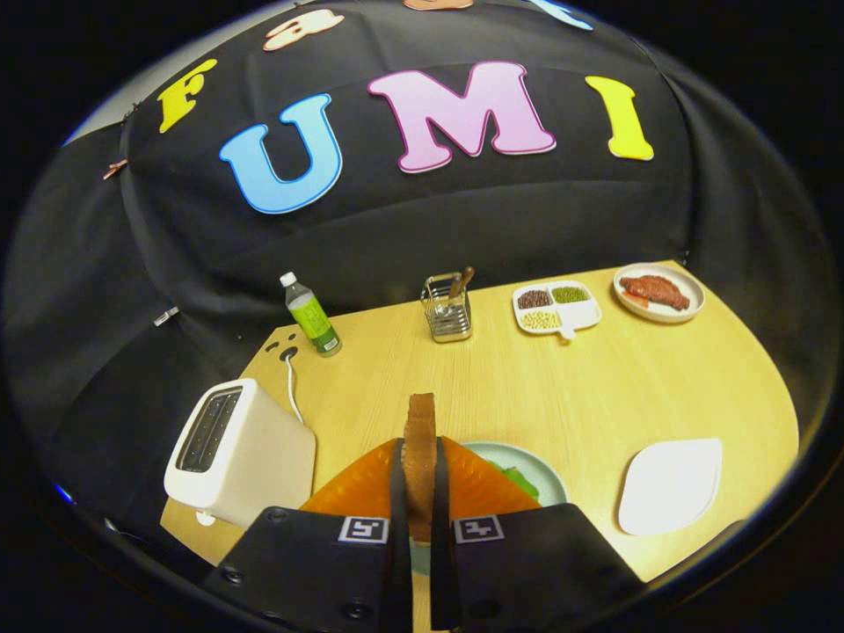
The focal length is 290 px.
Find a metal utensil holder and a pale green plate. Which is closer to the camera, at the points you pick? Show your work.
Metal utensil holder: pixel (447, 309), depth ≈ 49.3 cm
Pale green plate: pixel (547, 475), depth ≈ 24.9 cm
Depths: 24.9 < 49.3
Closer to the camera: pale green plate
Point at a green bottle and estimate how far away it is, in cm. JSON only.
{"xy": [310, 317], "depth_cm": 54.2}
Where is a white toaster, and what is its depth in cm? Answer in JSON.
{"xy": [240, 457], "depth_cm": 21.1}
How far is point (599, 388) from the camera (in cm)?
33.8
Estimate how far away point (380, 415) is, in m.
0.42
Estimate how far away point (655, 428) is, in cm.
24.9
